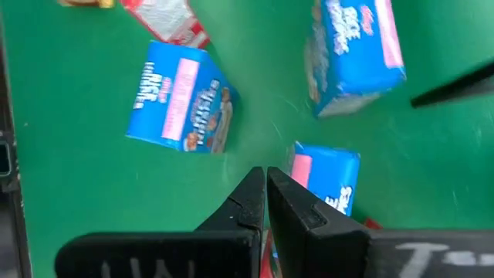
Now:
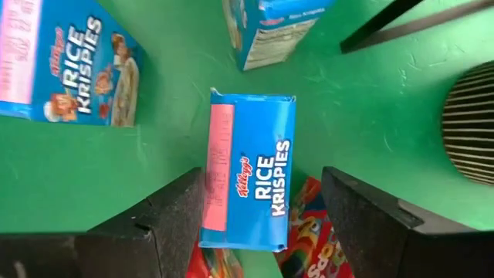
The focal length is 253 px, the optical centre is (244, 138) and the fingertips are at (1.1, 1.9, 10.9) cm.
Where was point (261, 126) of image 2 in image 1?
[331, 175]
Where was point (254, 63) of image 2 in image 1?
[327, 113]
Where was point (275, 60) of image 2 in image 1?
[347, 111]
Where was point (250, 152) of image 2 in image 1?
[320, 192]
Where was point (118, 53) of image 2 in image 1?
[223, 100]
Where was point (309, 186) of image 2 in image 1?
[368, 225]
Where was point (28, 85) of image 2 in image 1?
[180, 128]
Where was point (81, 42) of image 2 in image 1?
[206, 97]
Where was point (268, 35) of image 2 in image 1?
[342, 100]
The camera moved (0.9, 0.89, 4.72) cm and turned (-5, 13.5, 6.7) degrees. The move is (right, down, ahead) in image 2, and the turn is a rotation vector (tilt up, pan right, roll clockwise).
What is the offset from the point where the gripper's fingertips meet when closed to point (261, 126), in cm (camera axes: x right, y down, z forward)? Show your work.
In image 1: (331, 175)
Lens distortion: small
Corrected for the turn = (331, 175) rotated by (5, -13.5, -6.7) degrees = (270, 145)
Shift in y = 145 - 126 = 19 px
Pixels from centre = 145 - 138 = 7 px
Depth = (focal length * move down - pixels from centre * move ahead) / shift = (253 * 0.89 - 7 * 4.72) / 19 = (225.17 - 33.04) / 19 = 192.13 / 19 = 10.1 cm
Right of the camera = (x - centre x) * depth / focal length = (261 - 244) * 10.1 / 253 = 0.7 cm
Down from the camera = (y - centre y) * depth / focal length = (126 - 138) * 10.1 / 253 = -0.5 cm
Offset = (right, down, depth) - fingertips = (0.7, -0.5, 10.1) - (1.1, 1.9, 10.9) = (-0.4, -2.4, -0.8) cm
Between the fingers? no
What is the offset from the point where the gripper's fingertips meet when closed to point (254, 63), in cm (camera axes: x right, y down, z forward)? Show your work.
In image 1: (327, 113)
Lens distortion: small
Corrected for the turn = (327, 113) rotated by (5, -13.5, -6.7) degrees = (261, 86)
Shift in y = 86 - 63 = 23 px
Pixels from centre = 86 - 138 = -52 px
Depth = (focal length * move down - pixels from centre * move ahead) / shift = (253 * 0.89 - (-52) * 4.72) / 23 = (225.17 - (-245.44)) / 23 = 470.61 / 23 = 20.5 cm
Right of the camera = (x - centre x) * depth / focal length = (254 - 244) * 20.5 / 253 = 0.8 cm
Down from the camera = (y - centre y) * depth / focal length = (63 - 138) * 20.5 / 253 = -6.1 cm
Offset = (right, down, depth) - fingertips = (0.8, -6.1, 20.5) - (1.1, 1.9, 10.9) = (-0.3, -8.0, 9.6) cm
Between the fingers? no
